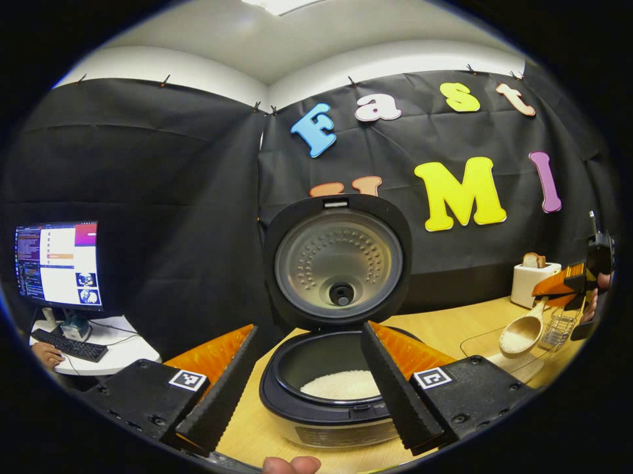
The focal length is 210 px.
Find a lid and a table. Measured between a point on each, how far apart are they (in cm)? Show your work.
Lid: at (338, 263), depth ≈ 31.1 cm
Table: at (460, 326), depth ≈ 46.4 cm
Gap in the image plane ≈ 47.9 cm
Depth gap = 46.4 - 31.1 = 15.3 cm
Straight-line distance = √(gap in the image plane² + depth gap²) = √(47.9² + 15.3²) = 50.3 cm
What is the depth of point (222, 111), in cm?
83.2
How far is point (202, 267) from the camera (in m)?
0.77
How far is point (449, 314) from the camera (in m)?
0.58
